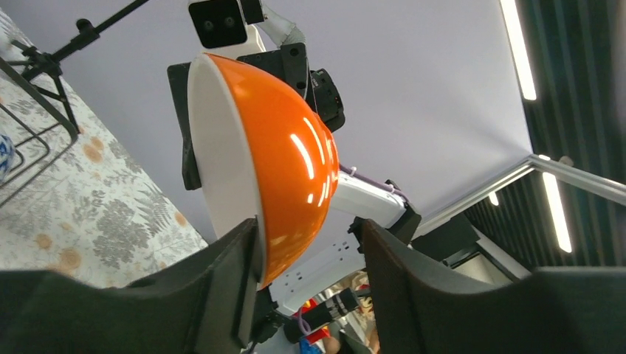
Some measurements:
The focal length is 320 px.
the camera and the spot at 204,102 more than 70 millimetres apart? Write 1 for yes and 0 for no.
=> 1
What's the distance from my viewpoint to the spot at 444,172?
=> Its depth is about 943 millimetres.
From where the camera sits, does the spot at 409,158 lie nearer than the spot at 294,54? Write 1 for yes and 0 for no.
=> 0
